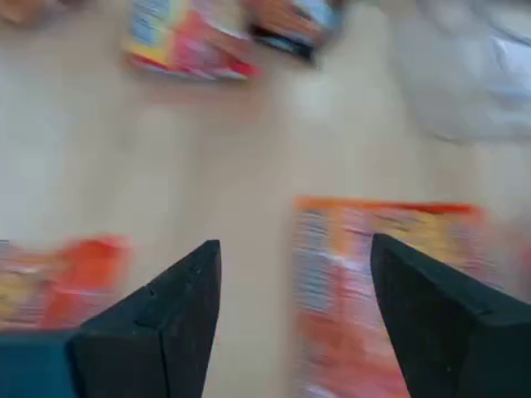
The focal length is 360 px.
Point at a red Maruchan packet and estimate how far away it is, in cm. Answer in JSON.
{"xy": [188, 40], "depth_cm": 31.2}
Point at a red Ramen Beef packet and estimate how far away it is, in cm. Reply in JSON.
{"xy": [294, 23], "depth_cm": 33.9}
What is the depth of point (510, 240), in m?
0.269
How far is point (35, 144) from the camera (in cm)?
27.4
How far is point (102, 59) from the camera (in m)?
0.329
